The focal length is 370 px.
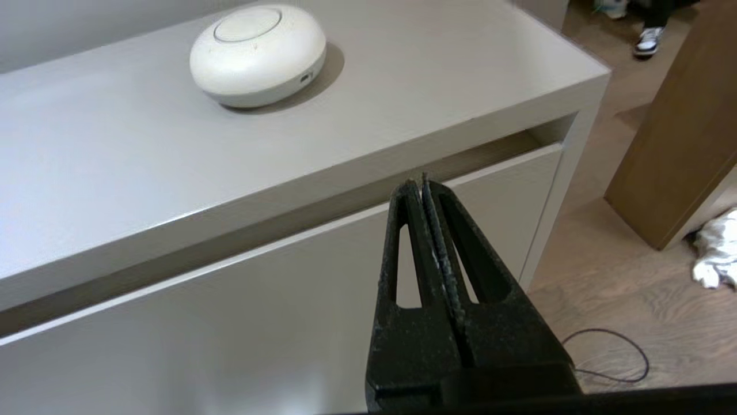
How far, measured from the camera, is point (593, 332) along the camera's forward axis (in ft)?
3.458

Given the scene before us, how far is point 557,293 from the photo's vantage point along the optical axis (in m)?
1.124

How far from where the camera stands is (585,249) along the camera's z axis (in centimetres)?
120.4

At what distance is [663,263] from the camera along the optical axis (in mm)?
1162

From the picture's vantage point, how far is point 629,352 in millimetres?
1015

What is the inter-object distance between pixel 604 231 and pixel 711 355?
0.424 meters

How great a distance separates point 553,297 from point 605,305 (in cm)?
15.2

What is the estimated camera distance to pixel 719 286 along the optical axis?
109.8 cm

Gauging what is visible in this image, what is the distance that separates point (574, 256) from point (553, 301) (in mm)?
184

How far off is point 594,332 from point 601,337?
0.021 meters

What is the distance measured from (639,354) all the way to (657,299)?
0.653 ft

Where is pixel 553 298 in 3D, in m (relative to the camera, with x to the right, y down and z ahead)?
(0.546, 0.267, 1.113)

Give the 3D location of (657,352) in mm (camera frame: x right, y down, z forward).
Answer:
(784, 390, 1006)

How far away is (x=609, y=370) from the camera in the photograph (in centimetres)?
98.5

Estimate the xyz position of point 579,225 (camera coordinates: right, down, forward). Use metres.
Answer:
(0.704, 0.051, 1.249)

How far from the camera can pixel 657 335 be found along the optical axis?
3.403ft

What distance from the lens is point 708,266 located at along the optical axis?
1119mm

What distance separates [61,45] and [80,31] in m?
0.032
